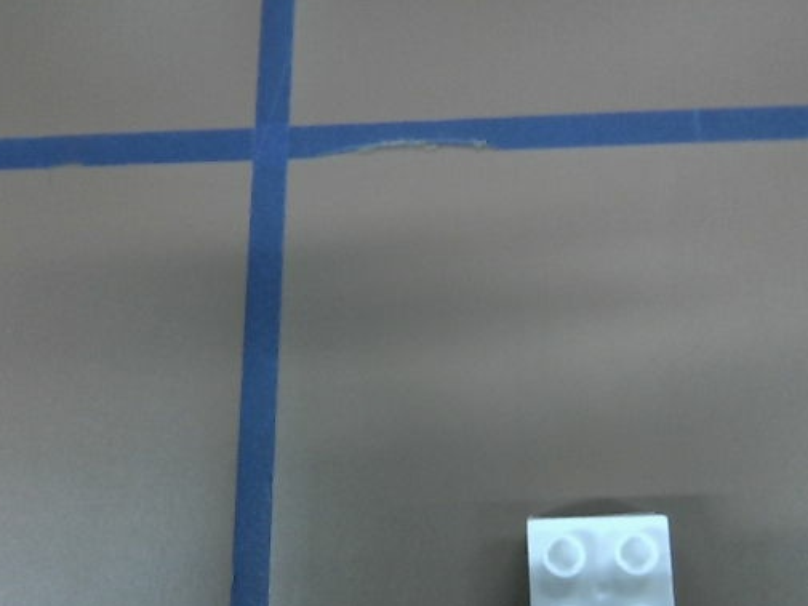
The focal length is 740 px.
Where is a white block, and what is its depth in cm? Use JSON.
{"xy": [602, 590], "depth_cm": 16.6}
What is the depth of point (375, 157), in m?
0.208
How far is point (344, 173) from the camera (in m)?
0.207
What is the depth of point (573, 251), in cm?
19.9
